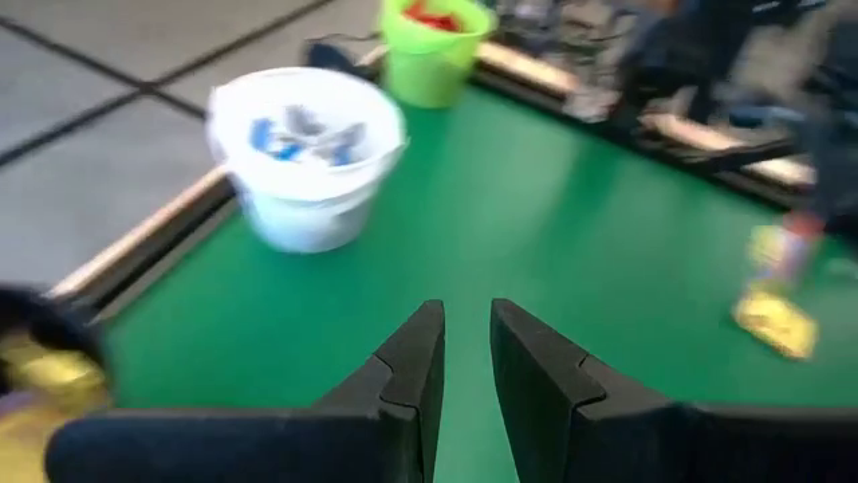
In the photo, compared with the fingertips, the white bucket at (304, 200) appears higher.
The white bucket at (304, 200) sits 259 millimetres from the gripper's fingertips.
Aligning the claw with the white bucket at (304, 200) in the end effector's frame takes 110 millimetres left and 28 millimetres down.
